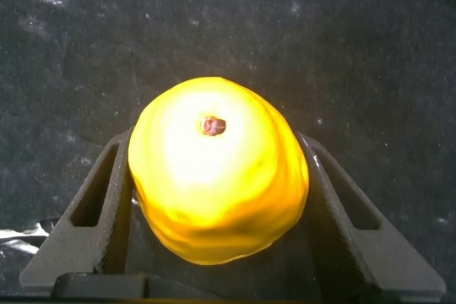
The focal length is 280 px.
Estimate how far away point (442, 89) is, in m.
0.145
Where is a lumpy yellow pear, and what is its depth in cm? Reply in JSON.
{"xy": [218, 167], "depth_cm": 7.3}
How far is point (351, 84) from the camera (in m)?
0.141
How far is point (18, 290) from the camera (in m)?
0.129
